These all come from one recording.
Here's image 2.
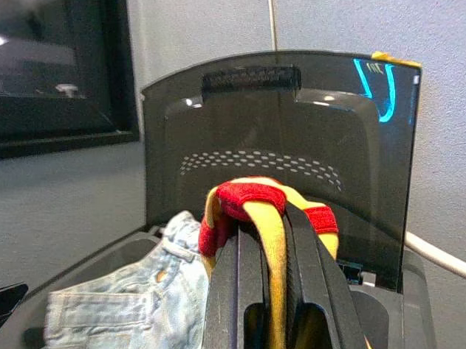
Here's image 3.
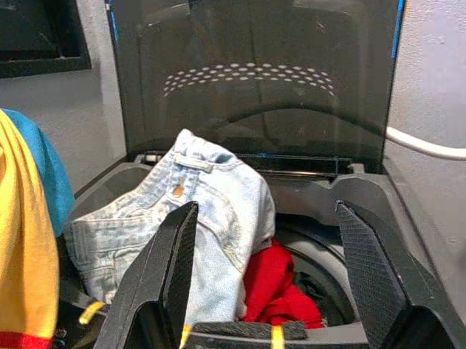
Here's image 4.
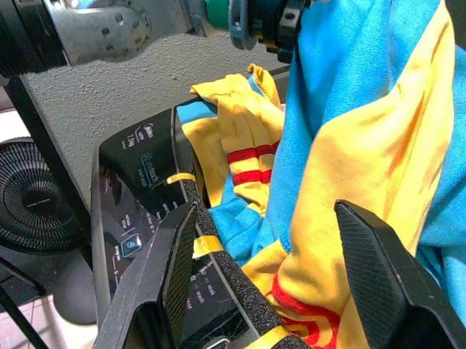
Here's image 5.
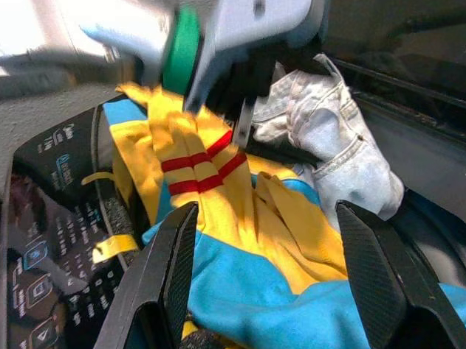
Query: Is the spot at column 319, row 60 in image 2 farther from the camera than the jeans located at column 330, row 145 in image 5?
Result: Yes.
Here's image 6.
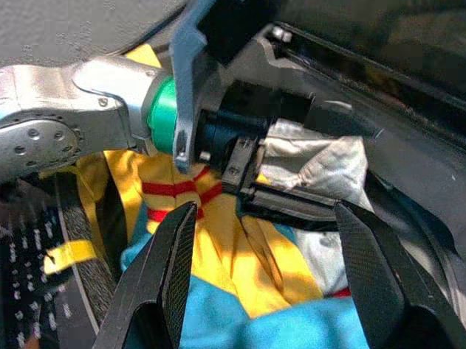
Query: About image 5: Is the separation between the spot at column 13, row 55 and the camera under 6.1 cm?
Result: No.
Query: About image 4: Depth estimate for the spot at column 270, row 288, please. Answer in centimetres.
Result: Approximately 19.0 cm.
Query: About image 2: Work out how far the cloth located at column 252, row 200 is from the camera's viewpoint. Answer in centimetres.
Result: Approximately 8.6 cm.
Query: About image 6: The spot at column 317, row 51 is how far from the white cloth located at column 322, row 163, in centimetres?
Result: Approximately 19.1 cm.
